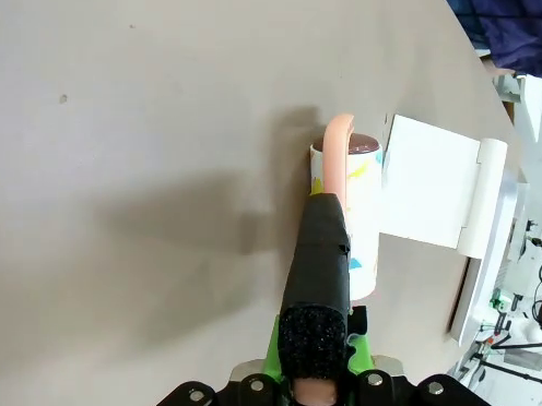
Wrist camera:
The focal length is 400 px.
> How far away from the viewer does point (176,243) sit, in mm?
190 mm
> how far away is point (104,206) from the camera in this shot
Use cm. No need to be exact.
16 cm
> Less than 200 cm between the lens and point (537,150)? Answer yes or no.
no
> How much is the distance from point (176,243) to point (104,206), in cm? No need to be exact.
4 cm
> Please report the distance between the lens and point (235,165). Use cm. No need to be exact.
21 cm
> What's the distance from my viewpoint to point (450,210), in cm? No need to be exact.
34 cm
